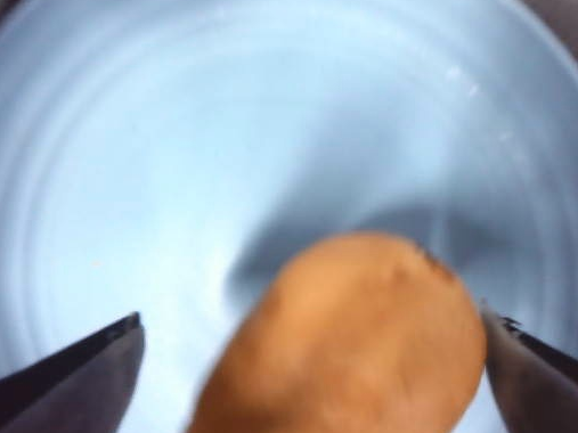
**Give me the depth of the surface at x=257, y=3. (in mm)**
Estimated at 150 millimeters.

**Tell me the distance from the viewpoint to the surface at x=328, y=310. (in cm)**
About 11.0 centimeters.

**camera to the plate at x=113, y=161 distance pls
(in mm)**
Depth: 168 millimeters.

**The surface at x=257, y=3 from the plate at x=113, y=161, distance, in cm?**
Estimated: 6.6 centimeters.

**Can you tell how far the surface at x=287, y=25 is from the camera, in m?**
It's about 0.152 meters away.

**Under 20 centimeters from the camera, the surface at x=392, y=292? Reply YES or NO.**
YES.

